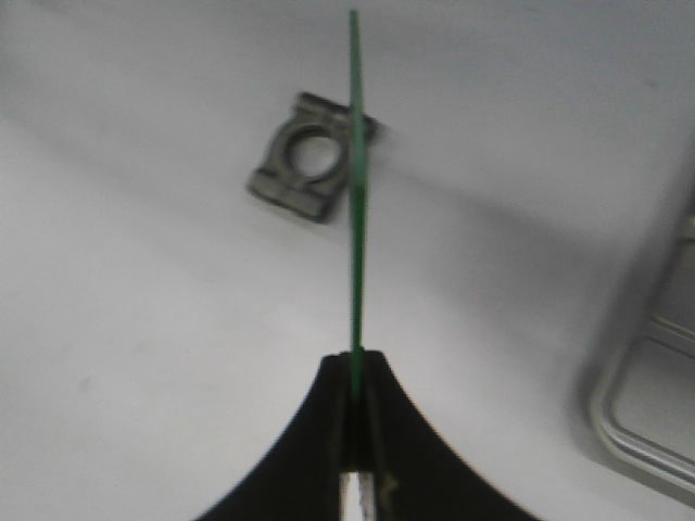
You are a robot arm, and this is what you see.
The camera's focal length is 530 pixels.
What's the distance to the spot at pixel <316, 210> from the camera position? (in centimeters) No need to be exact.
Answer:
~23 cm.
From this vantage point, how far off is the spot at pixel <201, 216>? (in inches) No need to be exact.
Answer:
~10 in.
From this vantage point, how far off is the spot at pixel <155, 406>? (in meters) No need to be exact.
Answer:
~0.23 m.
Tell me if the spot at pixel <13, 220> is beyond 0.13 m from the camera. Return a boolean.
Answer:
True
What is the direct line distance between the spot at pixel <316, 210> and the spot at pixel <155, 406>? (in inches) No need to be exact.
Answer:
~4 in.
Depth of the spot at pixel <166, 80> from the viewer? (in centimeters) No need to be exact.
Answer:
~27 cm.
